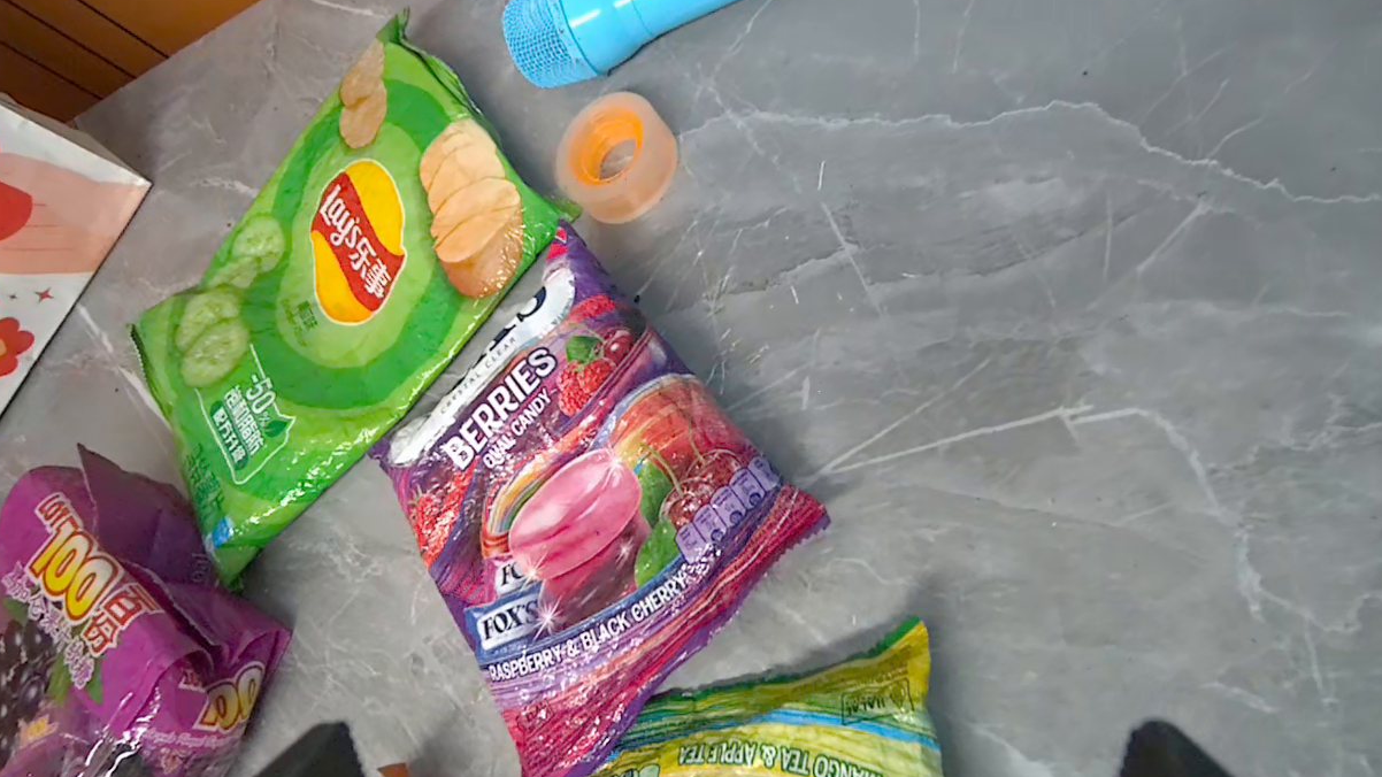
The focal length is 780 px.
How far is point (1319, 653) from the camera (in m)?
0.20
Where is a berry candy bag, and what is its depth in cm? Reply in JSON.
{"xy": [597, 506], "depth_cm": 27.0}
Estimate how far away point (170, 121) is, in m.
0.52
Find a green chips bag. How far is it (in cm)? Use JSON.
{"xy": [375, 252], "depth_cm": 37.2}
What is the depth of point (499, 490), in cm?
28.2
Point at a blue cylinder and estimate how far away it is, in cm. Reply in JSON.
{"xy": [597, 8], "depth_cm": 33.4}
